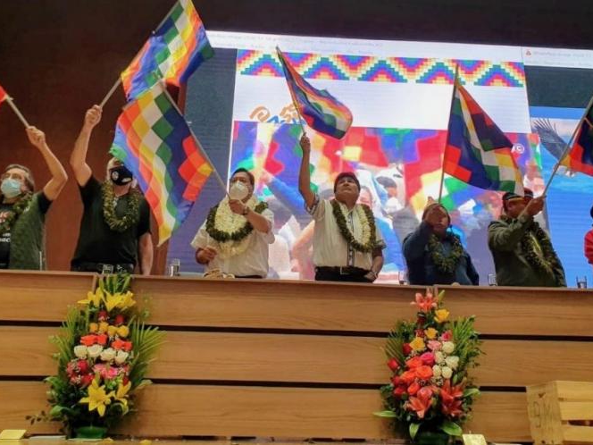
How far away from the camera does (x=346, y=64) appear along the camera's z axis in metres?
5.85

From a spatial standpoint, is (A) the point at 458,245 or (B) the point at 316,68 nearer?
(A) the point at 458,245

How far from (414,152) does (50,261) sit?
3497 millimetres

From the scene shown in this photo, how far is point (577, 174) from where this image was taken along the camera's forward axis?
17.9 feet

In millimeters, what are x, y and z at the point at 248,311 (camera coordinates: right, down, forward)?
(-242, 454, 3043)

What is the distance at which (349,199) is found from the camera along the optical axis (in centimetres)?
392

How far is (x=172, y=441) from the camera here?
269 cm

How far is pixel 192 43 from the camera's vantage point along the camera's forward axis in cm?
386

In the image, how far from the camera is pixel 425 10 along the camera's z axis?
20.4 ft

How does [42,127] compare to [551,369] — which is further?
[42,127]

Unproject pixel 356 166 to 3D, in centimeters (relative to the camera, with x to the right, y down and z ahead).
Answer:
(56, -52, 545)

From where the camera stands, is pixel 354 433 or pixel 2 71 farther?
pixel 2 71

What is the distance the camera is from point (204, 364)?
2.93 m

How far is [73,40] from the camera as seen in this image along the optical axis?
625 centimetres

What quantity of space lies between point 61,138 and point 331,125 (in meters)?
3.25

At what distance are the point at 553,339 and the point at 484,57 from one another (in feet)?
12.1

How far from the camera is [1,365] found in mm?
2884

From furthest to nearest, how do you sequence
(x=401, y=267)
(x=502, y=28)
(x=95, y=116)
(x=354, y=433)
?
1. (x=502, y=28)
2. (x=401, y=267)
3. (x=95, y=116)
4. (x=354, y=433)

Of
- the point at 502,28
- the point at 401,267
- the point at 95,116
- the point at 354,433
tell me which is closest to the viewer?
the point at 354,433

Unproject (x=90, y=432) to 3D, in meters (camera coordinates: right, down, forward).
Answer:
(-0.91, 0.93, 2.67)

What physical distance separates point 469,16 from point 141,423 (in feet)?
17.3

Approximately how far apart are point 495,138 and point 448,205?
154cm

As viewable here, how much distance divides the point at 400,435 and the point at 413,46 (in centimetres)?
429
